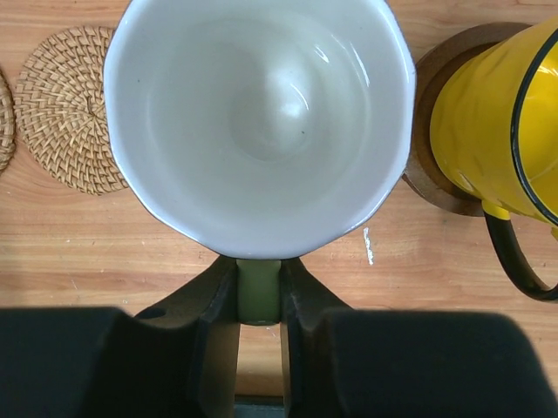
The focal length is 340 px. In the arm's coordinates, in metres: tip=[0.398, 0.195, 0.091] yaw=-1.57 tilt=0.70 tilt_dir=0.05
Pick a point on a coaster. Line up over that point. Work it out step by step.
Coaster: pixel (58, 97)
Where the gripper would land: (261, 251)
Gap right in the image ~ -0.128 m
Gap up in the image ~ 0.075 m
Image right, in the arm's axes = (cos(yaw), sin(yaw)) = (cos(-1.57), sin(-1.57)) = (0.001, -1.000)
Image up, in the arm's axes = (-sin(yaw), cos(yaw)) = (1.000, 0.001)
Move = gap right * image right + gap up * image up = -0.128 * (0.001, -1.000) + 0.075 * (1.000, 0.001) = (0.075, 0.128) m
New position = tip + move = (0.398, 0.195) + (0.075, 0.128) = (0.473, 0.323) m
Distance to move = sqrt(0.075**2 + 0.128**2) = 0.148 m
Lined up before the move (within 0.02 m)? 0.148 >= 0.02, so no
